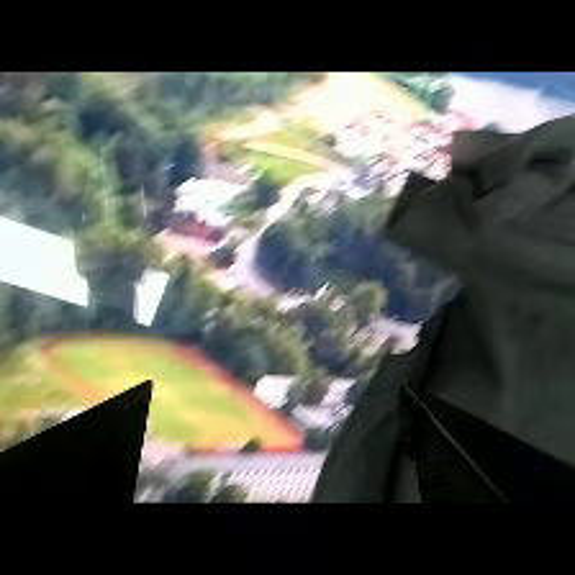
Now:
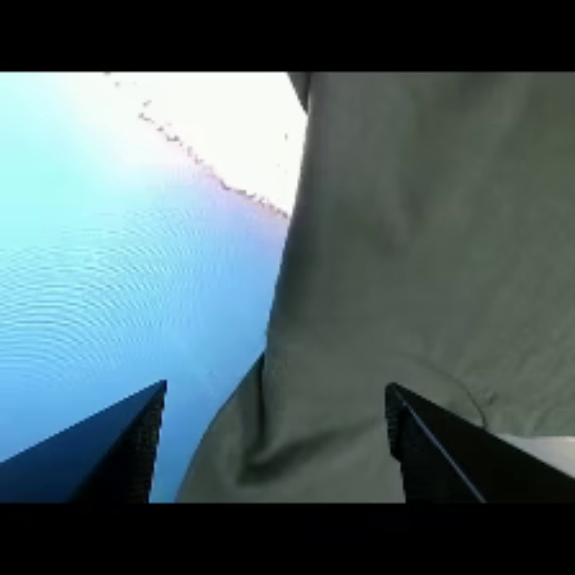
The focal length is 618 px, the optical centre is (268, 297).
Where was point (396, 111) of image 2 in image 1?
[363, 422]
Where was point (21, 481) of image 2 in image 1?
on the gripper
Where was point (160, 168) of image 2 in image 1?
[197, 465]
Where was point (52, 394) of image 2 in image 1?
out of view
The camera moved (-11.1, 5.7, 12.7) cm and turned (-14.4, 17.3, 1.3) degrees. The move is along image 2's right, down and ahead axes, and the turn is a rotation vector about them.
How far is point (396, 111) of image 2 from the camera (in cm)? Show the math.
In image 1: (363, 422)
Lens distortion: small
Corrected for the turn = (363, 422) rotated by (14.4, -17.3, -1.3) degrees = (175, 264)
Shift in x = 175 - 396 = -221 px
Pixels from centre = 175 - 268 = -93 px
Depth = (focal length × move right - pixels from centre × move ahead) / shift = (618 × (-11.1) - (-93) × 12.7) / (-221) = (-6859.8 - (-1181.1)) / (-221) = -5678.7 / (-221) = 25.7 cm
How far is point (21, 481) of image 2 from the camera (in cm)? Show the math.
In image 1: it moves with the camera, so can't triangulate
Depth by eye ≈ 7.2 cm
